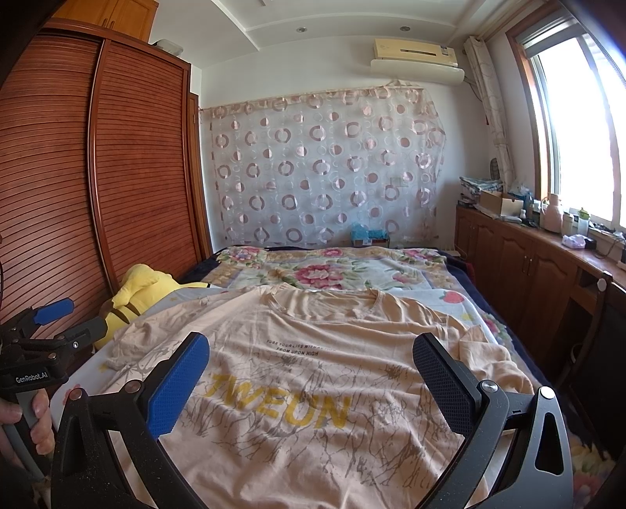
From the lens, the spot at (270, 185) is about 2.1 meters away.
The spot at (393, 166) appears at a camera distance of 1.9 meters.
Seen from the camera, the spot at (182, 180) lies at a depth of 1.2 meters.
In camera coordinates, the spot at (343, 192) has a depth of 2.0 meters.
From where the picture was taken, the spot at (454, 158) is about 1.7 meters away.
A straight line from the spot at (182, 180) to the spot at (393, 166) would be 1.6 meters long.
